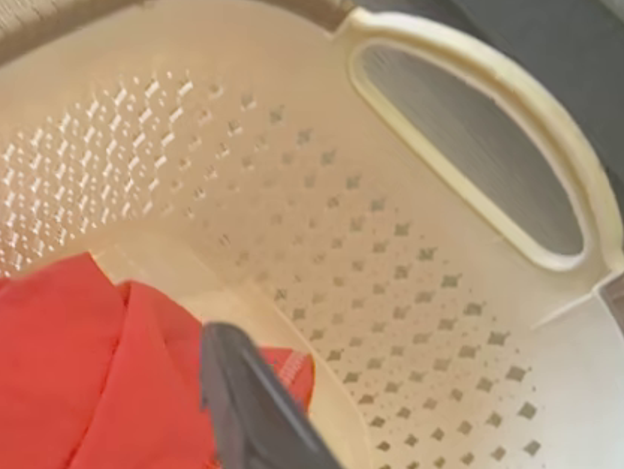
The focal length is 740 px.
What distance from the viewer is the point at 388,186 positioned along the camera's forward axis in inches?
11.51

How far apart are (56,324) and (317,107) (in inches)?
4.92

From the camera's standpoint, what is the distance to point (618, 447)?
0.850 feet

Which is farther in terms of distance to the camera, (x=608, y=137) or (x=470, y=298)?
(x=608, y=137)

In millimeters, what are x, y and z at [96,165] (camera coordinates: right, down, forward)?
(-85, -29, 290)

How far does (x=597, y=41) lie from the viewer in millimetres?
386

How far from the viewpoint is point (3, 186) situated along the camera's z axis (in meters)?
0.25

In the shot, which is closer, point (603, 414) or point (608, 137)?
point (603, 414)

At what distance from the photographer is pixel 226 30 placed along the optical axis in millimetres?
258

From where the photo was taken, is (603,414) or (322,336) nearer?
(603,414)

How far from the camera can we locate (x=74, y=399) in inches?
9.71

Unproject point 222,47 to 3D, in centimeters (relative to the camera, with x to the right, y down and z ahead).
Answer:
(-3.1, -6.7, 26.6)

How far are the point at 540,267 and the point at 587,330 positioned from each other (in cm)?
2.4

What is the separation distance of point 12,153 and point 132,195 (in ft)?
0.28

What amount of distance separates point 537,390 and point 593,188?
0.256 feet

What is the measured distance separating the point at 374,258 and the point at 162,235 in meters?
0.10

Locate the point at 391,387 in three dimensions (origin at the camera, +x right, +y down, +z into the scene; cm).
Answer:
(3.2, 6.6, 34.1)

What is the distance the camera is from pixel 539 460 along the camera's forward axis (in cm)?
28.2

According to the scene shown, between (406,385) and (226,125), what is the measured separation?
132 millimetres

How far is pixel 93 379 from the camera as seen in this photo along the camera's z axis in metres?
0.25

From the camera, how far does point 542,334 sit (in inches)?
10.95
